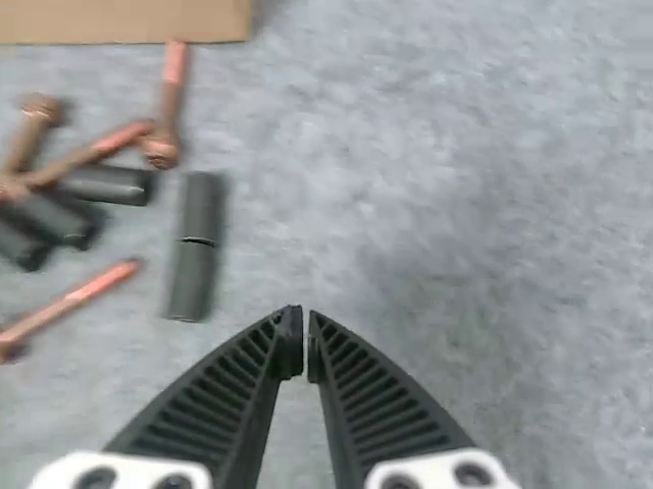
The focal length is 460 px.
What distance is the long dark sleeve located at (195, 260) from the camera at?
8.4 inches
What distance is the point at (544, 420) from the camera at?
7.9 inches
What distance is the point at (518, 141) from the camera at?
9.4 inches
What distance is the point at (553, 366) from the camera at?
8.1 inches
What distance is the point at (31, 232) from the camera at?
8.3 inches
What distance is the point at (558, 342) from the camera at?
8.2 inches
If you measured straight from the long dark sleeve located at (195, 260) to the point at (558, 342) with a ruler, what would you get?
6.7 inches
